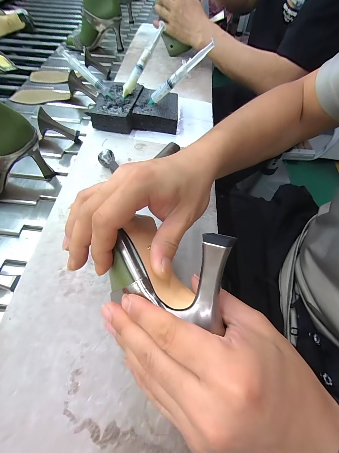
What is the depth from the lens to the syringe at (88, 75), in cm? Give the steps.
Edges: (57, 49), (113, 98)
Physical size across the line of sight ~ 14.5 cm
Size in the image = sqrt((113 - 57)**2 + (98 - 49)**2) = 74 px
Focal length ~ 190 px
Depth = focal length * physical size / size in the image = 190 * 14.5 / 74 = 37.2 cm
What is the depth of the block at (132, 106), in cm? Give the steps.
Edges: (86, 112), (178, 117)
Physical size across the line of sight ~ 18.9 cm
Size in the image = sqrt((178 - 86)**2 + (117 - 112)**2) = 92 px
Depth = focal length * physical size / size in the image = 190 * 18.9 / 92 = 39.0 cm
